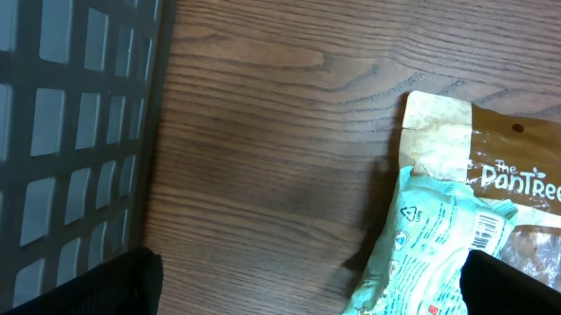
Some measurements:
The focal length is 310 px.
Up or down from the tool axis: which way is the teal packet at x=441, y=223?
Move the gripper down.

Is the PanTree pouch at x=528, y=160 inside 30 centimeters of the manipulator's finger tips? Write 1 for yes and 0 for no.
1

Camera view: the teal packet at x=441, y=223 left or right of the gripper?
My answer: right.

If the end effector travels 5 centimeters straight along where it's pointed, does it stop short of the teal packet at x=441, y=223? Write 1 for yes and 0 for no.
1

